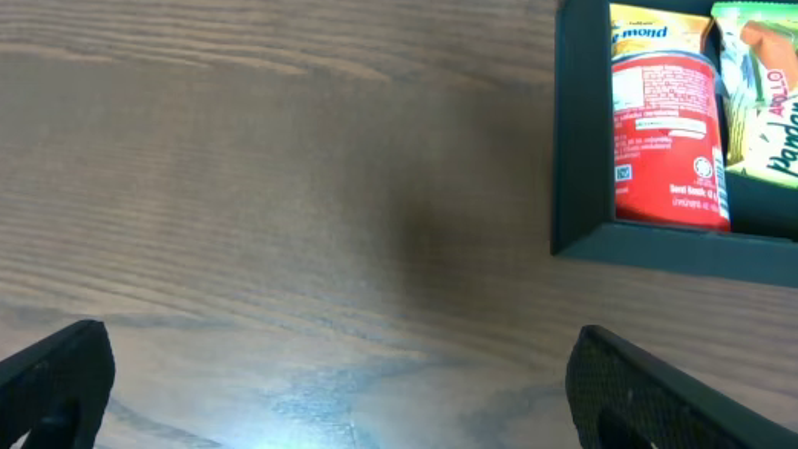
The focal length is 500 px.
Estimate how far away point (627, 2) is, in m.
0.336
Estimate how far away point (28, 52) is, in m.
0.405
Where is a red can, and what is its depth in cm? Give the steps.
Location: (671, 183)
Edge pixels: (615, 144), (720, 140)
Span in the image = √((720 - 615)² + (144 - 140)²) = 105 px
Actual span ≈ 5.1 cm
Depth = focal length × actual span / span in the image = 500 × 5.1 / 105 = 24.3 cm
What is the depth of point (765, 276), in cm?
26.8
